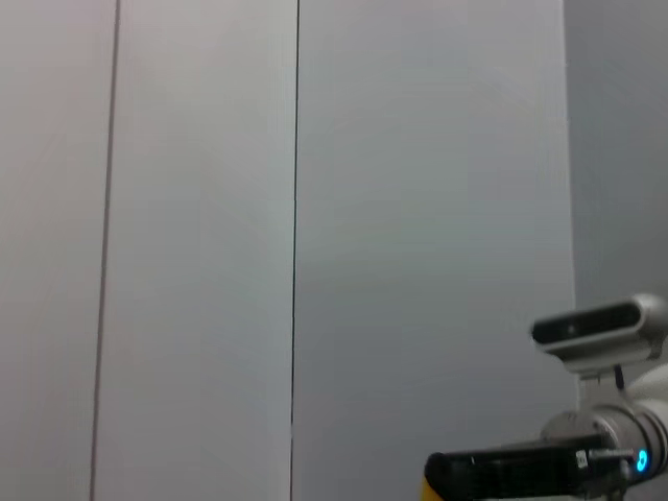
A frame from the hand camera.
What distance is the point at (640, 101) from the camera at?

130.2 cm

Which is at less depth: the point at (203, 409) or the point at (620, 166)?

the point at (203, 409)

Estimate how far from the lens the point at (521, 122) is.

84.2 cm

